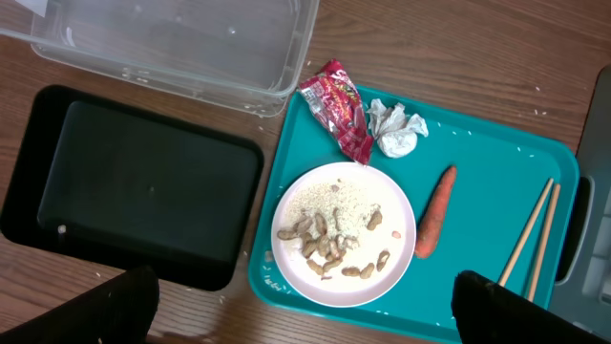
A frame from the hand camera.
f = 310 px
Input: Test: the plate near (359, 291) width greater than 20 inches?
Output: No
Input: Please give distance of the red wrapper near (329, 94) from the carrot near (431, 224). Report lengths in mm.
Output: 211 millimetres
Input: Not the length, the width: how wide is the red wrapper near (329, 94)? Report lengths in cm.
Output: 5.5 centimetres
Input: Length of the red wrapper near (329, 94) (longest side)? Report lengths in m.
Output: 0.120 metres
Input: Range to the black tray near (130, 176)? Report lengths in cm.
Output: 39.4 centimetres
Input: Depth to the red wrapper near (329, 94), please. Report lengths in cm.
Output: 38.5 centimetres
